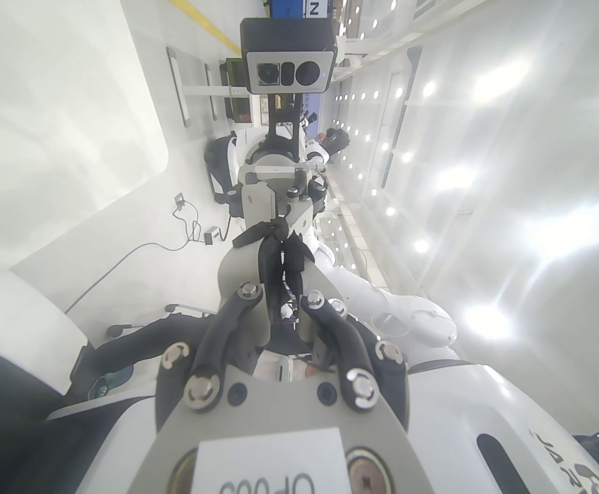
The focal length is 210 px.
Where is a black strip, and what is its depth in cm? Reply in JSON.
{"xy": [508, 479], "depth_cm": 21.7}
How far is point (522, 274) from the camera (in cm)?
261.2
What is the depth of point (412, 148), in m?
4.533
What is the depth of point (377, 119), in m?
5.995
